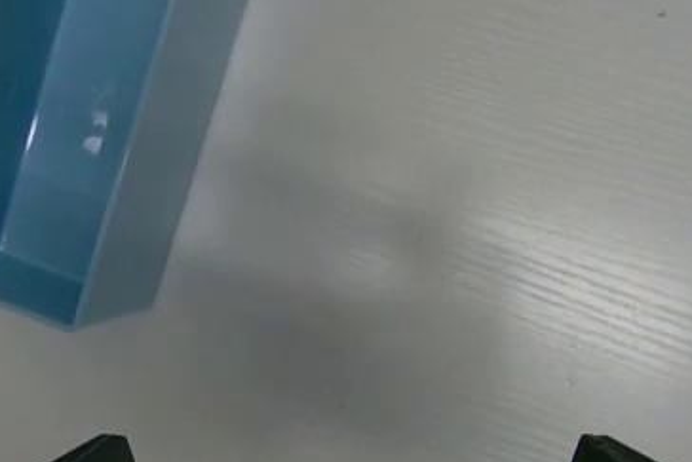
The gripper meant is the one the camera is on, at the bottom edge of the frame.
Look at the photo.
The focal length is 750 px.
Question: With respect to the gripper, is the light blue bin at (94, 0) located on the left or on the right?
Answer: left

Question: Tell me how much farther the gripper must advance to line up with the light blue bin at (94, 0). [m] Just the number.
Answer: 0.213

